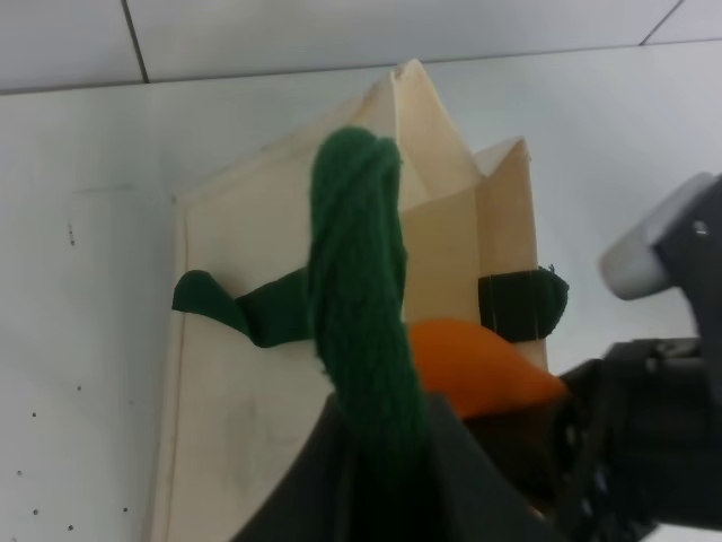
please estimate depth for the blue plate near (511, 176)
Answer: There isn't a blue plate in this view.
Point to the bag, then give the depth in mm.
Answer: (261, 374), 451 mm
